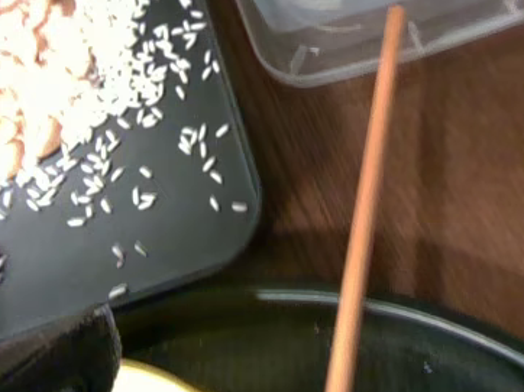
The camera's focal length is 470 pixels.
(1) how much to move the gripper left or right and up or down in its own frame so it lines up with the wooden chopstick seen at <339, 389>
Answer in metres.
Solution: right 0.002 m, down 0.058 m
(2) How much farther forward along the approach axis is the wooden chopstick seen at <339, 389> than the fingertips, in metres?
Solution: 0.033 m
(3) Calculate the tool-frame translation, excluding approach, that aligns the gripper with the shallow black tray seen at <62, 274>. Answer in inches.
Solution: left 4.4 in, down 2.1 in
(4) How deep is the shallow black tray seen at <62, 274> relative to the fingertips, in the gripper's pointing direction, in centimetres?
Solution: 8.4 cm
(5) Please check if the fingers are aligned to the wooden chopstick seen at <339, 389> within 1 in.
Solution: no
